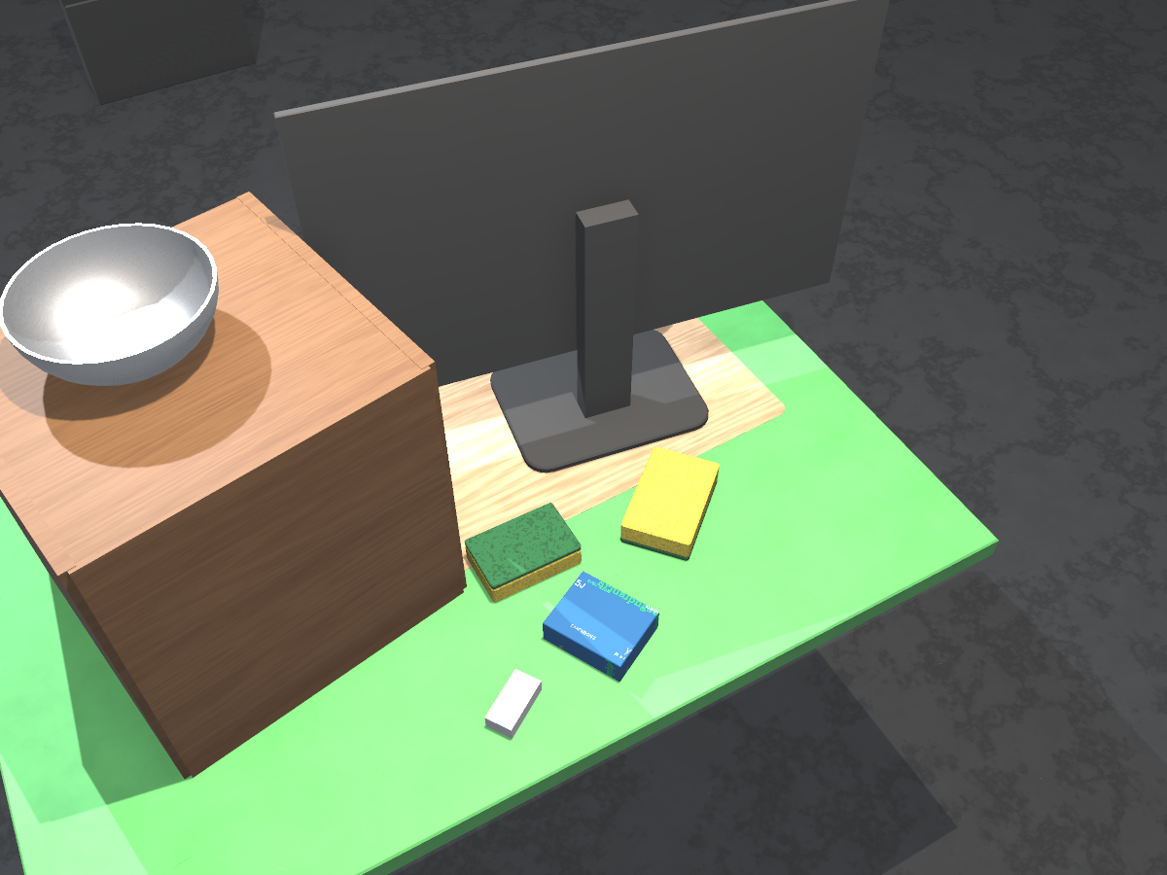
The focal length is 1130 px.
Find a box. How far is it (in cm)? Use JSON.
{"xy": [601, 625], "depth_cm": 107.4}
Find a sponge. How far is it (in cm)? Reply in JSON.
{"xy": [523, 551], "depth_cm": 112.9}
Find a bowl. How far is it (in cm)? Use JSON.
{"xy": [112, 303], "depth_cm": 93.0}
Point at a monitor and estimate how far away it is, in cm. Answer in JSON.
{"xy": [592, 210], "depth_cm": 108.8}
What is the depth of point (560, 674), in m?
1.073
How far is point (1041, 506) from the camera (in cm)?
234.2
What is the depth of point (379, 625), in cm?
106.4
